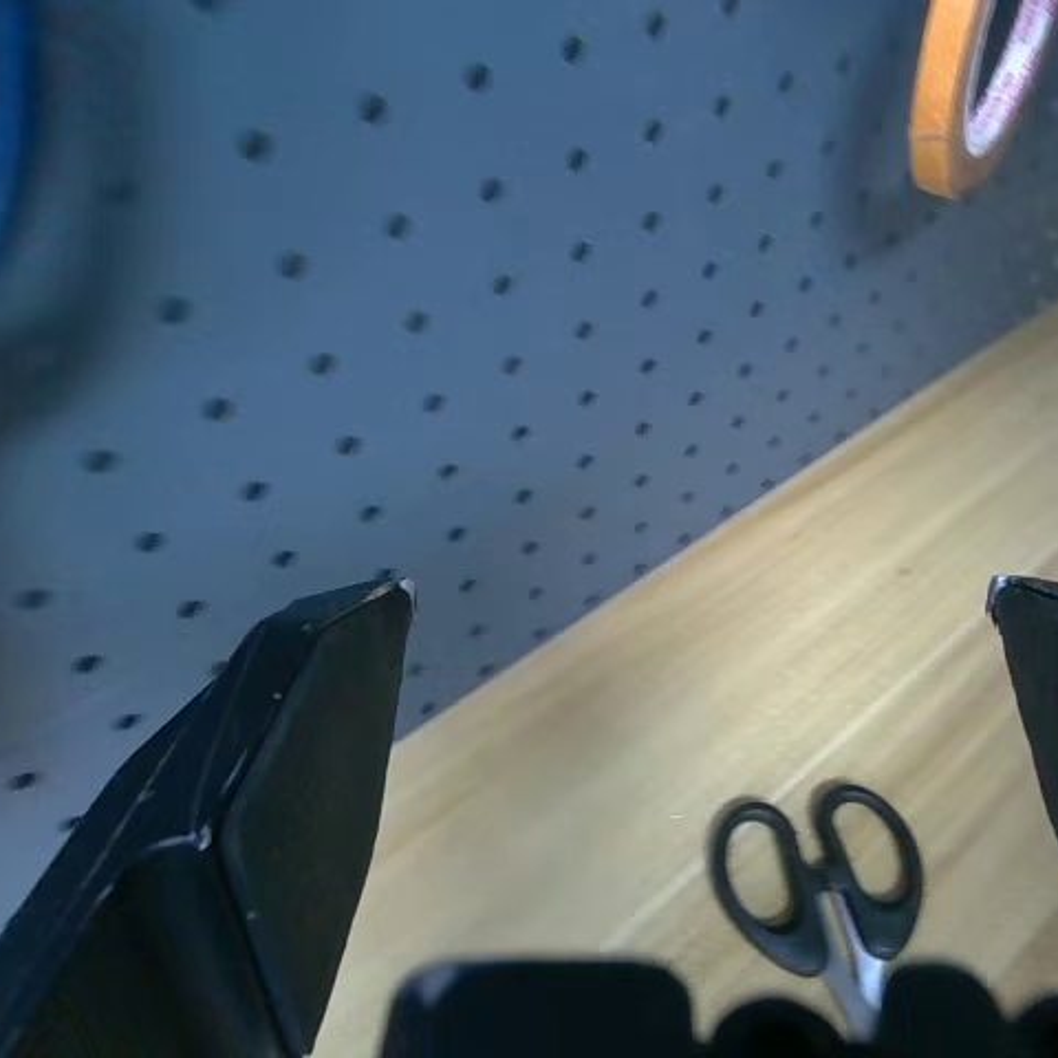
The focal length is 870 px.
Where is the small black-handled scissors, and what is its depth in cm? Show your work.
Location: (878, 924)
Edge pixels: (741, 802), (903, 949)
Size in the image = sqrt((903 - 741)**2 + (949 - 802)**2) = 219 px
Real size ~ 6.2 cm
Distance from the camera = focal length * real size / size in the image = 870 * 6.2 / 219 = 24.6 cm
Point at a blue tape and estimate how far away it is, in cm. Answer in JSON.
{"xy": [9, 131], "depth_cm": 12.5}
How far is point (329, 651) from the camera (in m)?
0.081
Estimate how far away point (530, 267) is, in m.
0.216
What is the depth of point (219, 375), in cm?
17.9
